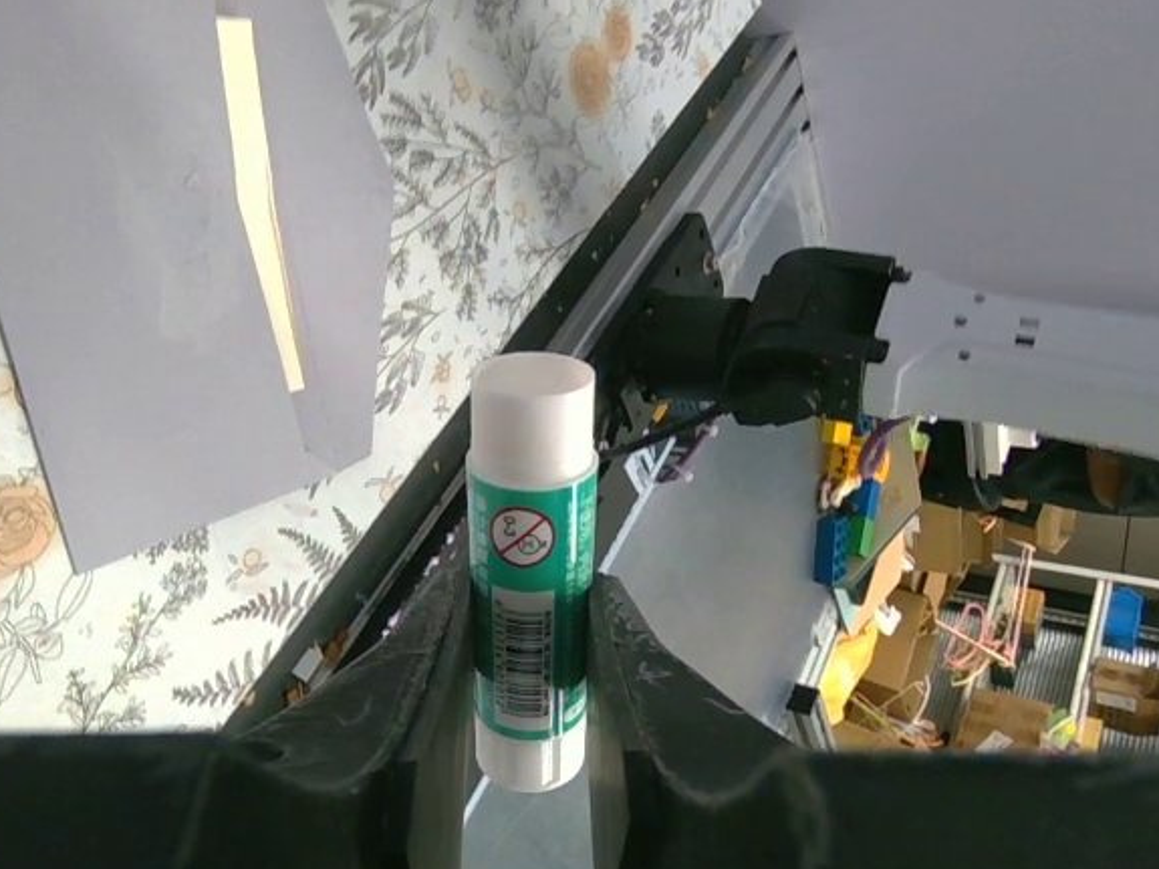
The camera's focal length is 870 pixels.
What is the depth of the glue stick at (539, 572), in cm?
12.9
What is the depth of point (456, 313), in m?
0.412
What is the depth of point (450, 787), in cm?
11.1
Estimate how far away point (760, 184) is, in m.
0.655
